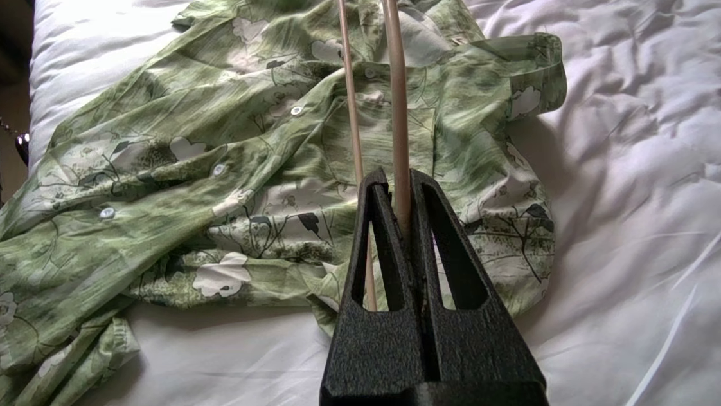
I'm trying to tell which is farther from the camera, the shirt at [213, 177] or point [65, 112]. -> point [65, 112]
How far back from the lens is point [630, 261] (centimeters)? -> 35.2
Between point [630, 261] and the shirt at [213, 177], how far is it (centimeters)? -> 39.1
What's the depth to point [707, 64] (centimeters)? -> 45.8
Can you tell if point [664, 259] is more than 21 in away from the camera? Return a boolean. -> False
